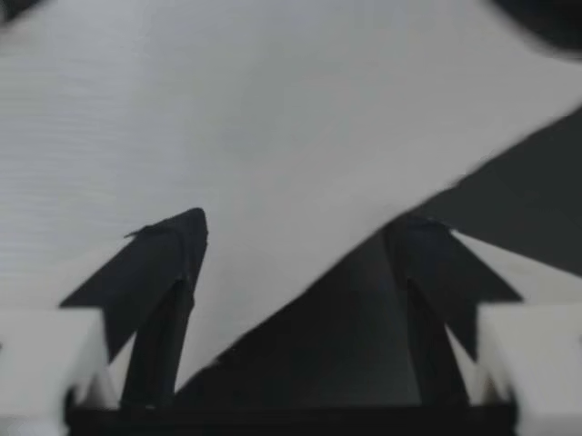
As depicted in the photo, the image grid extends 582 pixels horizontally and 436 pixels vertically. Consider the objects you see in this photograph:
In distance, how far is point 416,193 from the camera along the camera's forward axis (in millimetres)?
212

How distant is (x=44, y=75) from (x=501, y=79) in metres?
0.166

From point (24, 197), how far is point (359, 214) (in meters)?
0.114

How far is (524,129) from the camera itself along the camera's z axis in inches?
8.71

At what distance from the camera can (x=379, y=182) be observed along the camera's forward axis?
0.210m

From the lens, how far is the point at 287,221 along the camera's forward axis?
0.667ft

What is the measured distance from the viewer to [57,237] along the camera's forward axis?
190 mm

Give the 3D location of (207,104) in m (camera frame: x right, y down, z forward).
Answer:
(-0.028, -0.043, 0.202)

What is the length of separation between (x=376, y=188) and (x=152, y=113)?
0.083 metres

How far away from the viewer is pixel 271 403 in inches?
7.73

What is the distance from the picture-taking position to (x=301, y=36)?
210mm

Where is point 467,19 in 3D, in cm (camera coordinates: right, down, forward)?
(6.9, -7.9, 22.1)

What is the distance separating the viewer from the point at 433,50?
8.57 inches

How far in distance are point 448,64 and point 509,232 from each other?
67 mm

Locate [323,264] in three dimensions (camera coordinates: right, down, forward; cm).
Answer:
(1.2, 1.4, 20.4)

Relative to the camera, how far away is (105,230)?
7.59 inches

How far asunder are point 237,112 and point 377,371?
10.4 cm
